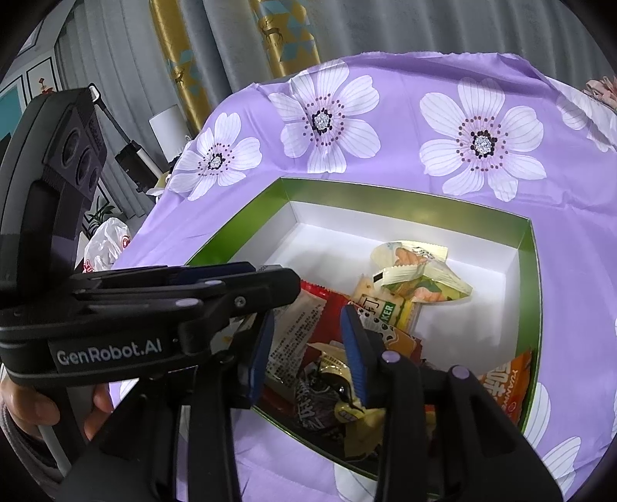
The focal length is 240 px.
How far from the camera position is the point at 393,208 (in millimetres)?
209

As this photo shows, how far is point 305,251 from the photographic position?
0.269 meters

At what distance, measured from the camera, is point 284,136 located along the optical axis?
0.441 meters

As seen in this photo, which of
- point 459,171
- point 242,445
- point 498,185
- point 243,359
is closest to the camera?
point 243,359

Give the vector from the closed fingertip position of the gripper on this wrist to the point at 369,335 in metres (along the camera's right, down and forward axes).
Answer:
(0.024, -0.001, -0.035)

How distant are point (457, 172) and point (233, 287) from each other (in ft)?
1.222

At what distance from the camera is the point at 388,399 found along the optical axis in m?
0.061

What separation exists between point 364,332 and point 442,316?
0.387 ft

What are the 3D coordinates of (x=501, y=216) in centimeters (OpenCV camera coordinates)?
(15.6, -2.9, 14.5)

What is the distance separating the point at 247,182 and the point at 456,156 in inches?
15.33

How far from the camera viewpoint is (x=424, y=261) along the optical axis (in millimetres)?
149

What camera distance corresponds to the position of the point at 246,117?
45.7 centimetres

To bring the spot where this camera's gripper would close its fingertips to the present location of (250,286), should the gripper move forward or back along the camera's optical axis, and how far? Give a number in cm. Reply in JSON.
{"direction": "back", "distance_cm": 3.5}

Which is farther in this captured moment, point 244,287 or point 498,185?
point 498,185

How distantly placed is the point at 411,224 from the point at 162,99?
136.5 centimetres

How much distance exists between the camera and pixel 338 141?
40.6 centimetres

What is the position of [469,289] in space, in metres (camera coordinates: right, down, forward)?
(0.112, 0.027, 0.139)

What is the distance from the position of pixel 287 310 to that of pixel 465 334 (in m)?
0.144

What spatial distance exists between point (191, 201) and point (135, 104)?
1.194 meters

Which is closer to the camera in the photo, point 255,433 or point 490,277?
point 255,433

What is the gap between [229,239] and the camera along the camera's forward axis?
9.05 inches

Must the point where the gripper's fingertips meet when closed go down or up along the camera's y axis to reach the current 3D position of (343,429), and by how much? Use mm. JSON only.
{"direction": "down", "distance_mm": 53}

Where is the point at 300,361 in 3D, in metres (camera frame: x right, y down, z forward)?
(-0.006, 0.068, 0.137)

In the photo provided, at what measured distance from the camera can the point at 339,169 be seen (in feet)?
1.430

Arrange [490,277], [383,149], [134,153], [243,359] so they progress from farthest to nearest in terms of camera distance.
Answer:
[134,153] → [383,149] → [490,277] → [243,359]

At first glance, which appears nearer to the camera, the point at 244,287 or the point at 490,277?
the point at 244,287

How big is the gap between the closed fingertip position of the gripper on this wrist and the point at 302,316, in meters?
0.033
